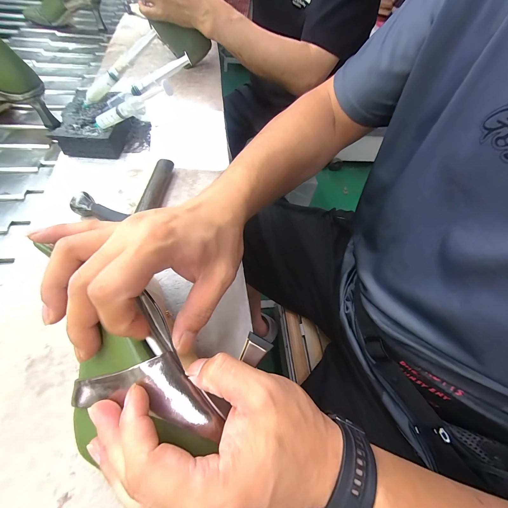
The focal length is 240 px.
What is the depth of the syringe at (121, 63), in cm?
34.7
